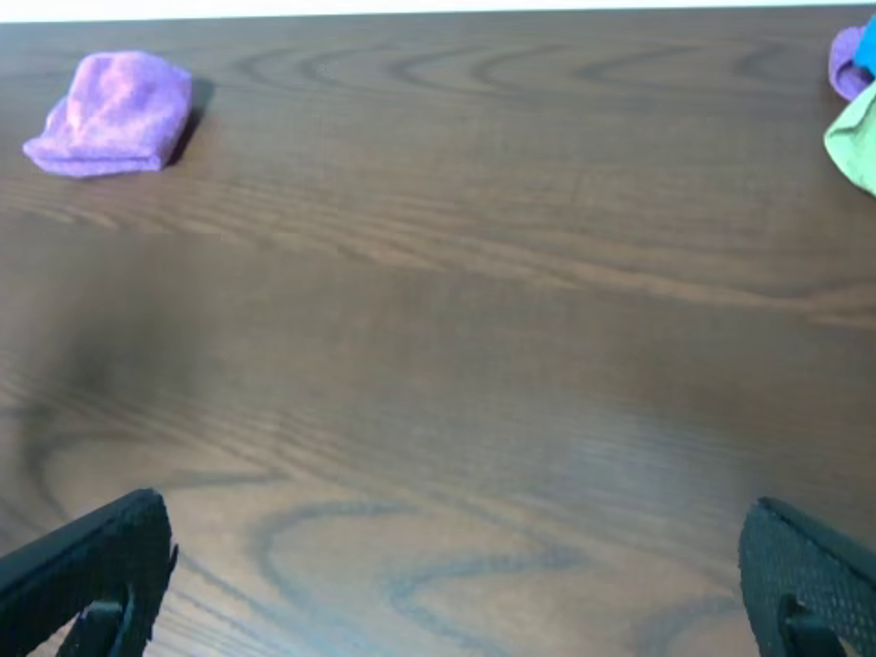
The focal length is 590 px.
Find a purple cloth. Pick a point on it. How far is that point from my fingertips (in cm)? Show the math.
Where the fingertips would meet: pixel (447, 543), depth ≈ 9.5 cm
Purple cloth: pixel (115, 121), depth ≈ 59.3 cm
Forward = object depth − fingertip depth = 59.3 − 9.5 = 49.8 cm
Right of the fingertips ≈ -33.6 cm
Down from the fingertips ≈ -24.1 cm
Distance = √(forward² + right² + down²) = √(49.8² + (-33.6)² + (-24.1)²) = 64.7 cm
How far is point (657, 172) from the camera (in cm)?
46.6
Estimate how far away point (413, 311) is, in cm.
44.1
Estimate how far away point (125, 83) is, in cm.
60.3
